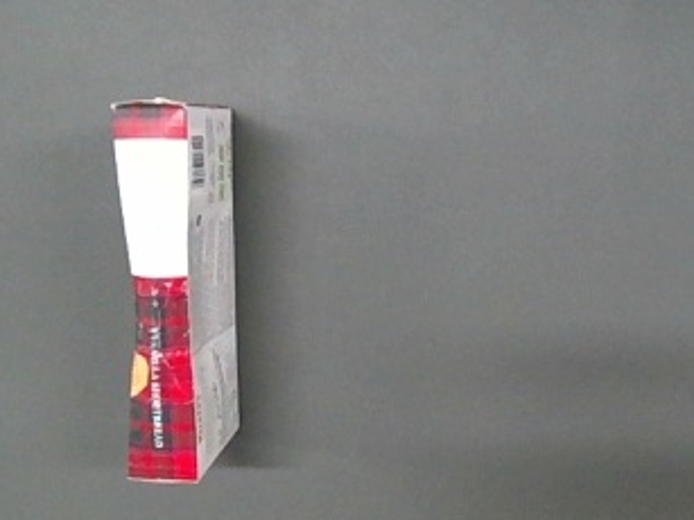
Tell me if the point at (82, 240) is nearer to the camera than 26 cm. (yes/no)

No.

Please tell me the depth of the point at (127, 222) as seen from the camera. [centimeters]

Depth: 47.2 cm.

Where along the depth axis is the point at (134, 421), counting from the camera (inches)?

19.7 in, roughly.

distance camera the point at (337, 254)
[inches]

The camera is 21.7 in from the point at (337, 254).

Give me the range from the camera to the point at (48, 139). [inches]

Depth: 21.9 in.

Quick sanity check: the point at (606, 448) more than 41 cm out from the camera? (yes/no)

Yes.

